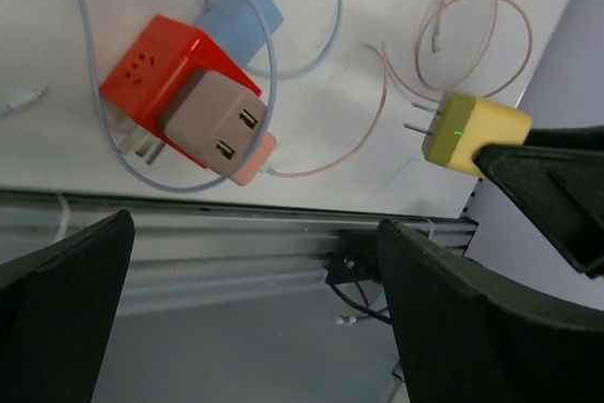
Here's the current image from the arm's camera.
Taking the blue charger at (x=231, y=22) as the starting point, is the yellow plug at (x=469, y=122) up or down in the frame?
Down
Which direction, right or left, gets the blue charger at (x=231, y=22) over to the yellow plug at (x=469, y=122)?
Right
